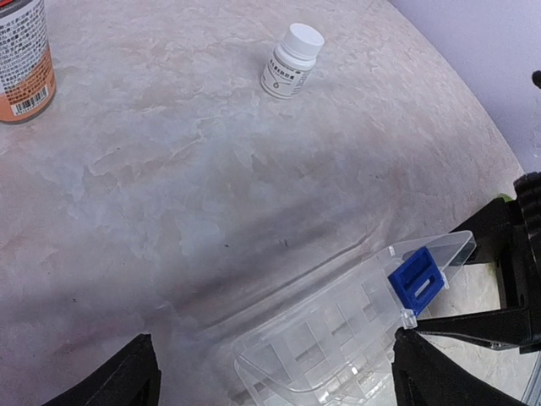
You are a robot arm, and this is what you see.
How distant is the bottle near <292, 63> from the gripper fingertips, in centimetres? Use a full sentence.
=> The Euclidean distance from the gripper fingertips to the bottle near <292, 63> is 19.1 centimetres.
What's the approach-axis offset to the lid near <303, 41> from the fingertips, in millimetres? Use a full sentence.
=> To be level with the lid near <303, 41>, the gripper must still advance 159 millimetres.
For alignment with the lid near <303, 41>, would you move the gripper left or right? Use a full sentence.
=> Compared with the jaws, the lid near <303, 41> is off to the right.
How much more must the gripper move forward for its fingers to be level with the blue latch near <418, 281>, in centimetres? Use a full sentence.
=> Along the gripper's pointing direction, the blue latch near <418, 281> lies ahead of the fingertips by 1.5 centimetres.
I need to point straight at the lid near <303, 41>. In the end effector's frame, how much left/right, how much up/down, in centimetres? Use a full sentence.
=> The alignment correction needed for the lid near <303, 41> in the gripper frame is 2.2 centimetres to the right and 10.6 centimetres up.
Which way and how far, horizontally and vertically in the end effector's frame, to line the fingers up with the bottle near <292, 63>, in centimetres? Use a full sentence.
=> In the gripper's own frame, pointing the fingers straight at the bottle near <292, 63> calls for a shift of 1.5 centimetres to the right and 9.0 centimetres up.
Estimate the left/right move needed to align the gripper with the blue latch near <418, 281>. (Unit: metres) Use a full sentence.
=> Relative to the jaws, the side-to-side position of the blue latch near <418, 281> is 0.054 metres to the right.
